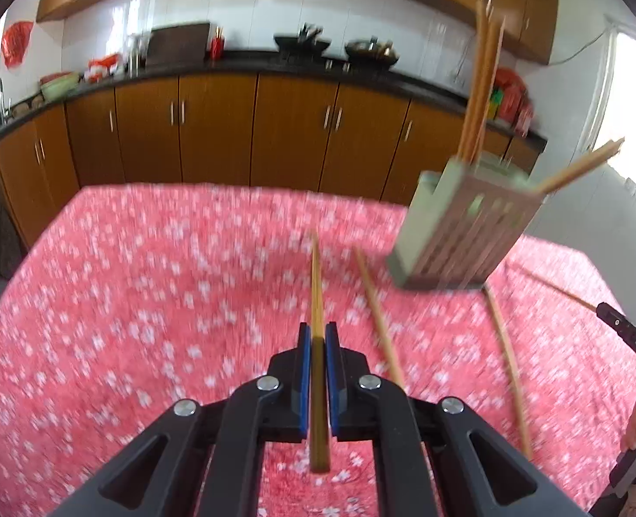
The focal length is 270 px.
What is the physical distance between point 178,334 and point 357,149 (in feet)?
4.435

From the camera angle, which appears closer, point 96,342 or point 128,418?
point 128,418

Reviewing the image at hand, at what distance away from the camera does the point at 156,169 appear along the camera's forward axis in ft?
4.008

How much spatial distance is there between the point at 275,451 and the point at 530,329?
322 millimetres

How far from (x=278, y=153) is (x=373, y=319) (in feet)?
4.080

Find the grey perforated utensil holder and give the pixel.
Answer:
(463, 229)

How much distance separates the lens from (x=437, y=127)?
4.142 ft

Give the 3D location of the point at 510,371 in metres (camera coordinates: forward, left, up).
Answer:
(0.205, -0.198, -0.115)

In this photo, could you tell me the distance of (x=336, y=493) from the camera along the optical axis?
122 millimetres

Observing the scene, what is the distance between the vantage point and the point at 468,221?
0.210m

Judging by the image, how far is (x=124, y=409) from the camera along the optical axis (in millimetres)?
130

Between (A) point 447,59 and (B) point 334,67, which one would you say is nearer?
(B) point 334,67

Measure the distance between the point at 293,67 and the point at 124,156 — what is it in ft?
3.319

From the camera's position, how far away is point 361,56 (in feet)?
3.798

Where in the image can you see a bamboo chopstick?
(317, 282)

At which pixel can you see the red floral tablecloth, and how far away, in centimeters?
(144,308), 19.7 centimeters

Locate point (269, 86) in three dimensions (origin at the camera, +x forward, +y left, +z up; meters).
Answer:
(1.047, 0.221, 0.800)

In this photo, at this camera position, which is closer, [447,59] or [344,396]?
[344,396]

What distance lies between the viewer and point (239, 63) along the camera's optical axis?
1.049 meters

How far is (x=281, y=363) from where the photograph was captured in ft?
0.293
